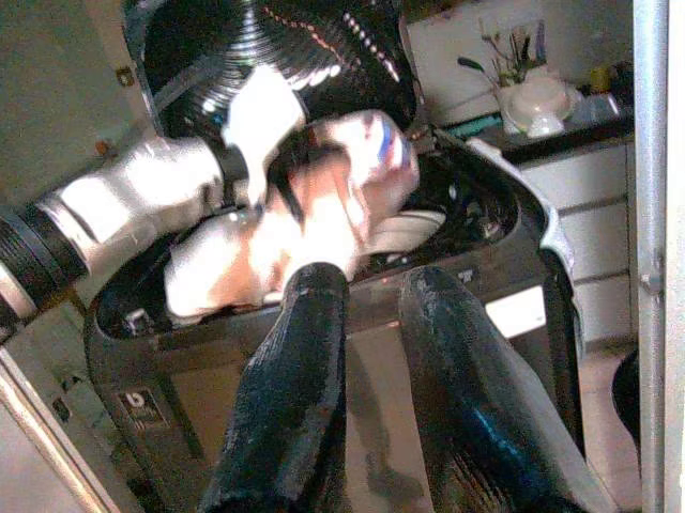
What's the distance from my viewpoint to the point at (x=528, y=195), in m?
0.499 m
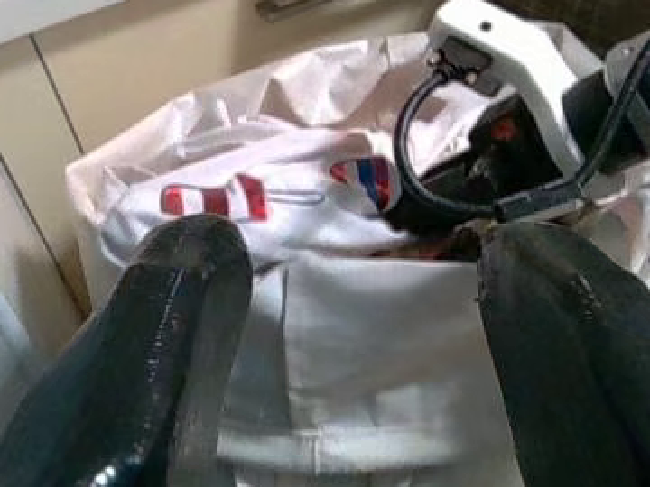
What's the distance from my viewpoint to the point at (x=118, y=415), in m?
0.061 m
